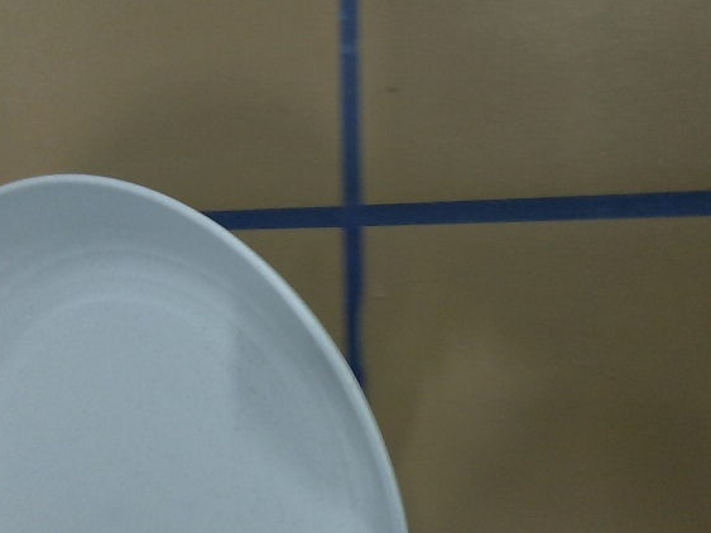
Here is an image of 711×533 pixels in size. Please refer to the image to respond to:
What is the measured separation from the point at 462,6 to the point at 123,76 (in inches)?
7.16

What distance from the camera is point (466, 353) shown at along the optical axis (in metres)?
0.26

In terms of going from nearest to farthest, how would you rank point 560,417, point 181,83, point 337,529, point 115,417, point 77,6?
1. point 337,529
2. point 115,417
3. point 560,417
4. point 181,83
5. point 77,6

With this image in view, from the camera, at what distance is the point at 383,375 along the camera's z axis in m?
0.27

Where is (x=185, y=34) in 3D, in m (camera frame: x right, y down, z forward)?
(-0.088, -0.120, 0.305)

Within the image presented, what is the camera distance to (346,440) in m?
0.17

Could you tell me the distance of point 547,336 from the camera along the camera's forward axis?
0.25 metres

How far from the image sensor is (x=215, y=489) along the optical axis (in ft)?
0.60

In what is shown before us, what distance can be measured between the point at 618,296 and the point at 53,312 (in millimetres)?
214

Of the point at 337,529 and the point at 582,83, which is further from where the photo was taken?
the point at 582,83

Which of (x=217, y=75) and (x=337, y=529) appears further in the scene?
(x=217, y=75)

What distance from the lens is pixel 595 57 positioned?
0.795 feet

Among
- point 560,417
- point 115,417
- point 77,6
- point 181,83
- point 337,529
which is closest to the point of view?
point 337,529

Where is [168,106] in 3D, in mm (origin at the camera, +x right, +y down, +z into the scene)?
(-98, -83, 306)

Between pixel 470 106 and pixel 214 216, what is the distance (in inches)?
5.37

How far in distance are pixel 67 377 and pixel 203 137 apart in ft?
0.48

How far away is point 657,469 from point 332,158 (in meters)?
0.19

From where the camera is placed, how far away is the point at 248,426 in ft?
0.59

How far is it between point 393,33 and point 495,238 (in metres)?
0.10

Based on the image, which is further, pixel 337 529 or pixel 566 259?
pixel 566 259

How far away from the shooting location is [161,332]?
0.617 feet

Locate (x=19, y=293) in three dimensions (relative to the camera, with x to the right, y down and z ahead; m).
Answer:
(-0.115, 0.009, 0.200)

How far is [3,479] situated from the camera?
0.21m
